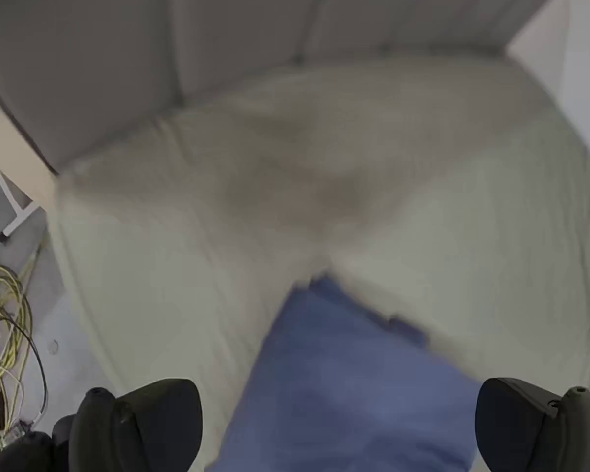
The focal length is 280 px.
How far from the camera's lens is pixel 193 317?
8.26 inches

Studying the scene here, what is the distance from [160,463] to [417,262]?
0.861 ft

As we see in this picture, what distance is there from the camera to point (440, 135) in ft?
1.084

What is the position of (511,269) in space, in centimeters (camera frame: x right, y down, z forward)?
(27.2, 3.9, 27.8)

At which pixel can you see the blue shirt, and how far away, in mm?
(351, 429), 190 mm

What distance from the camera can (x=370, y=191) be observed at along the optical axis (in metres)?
0.277

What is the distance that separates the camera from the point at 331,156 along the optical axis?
283mm

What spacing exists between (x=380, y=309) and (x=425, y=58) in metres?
0.458

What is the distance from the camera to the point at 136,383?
0.182m

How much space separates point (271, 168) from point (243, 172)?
2.7cm

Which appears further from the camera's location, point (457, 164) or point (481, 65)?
point (481, 65)

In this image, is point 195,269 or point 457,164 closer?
point 195,269

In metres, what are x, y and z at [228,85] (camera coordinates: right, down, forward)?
(-0.083, -0.177, 0.298)

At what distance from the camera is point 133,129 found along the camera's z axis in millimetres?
260

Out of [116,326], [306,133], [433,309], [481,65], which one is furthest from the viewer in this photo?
[481,65]

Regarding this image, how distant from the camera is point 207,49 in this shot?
0.783ft

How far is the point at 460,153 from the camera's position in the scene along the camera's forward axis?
0.326 m

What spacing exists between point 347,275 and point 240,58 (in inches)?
10.32
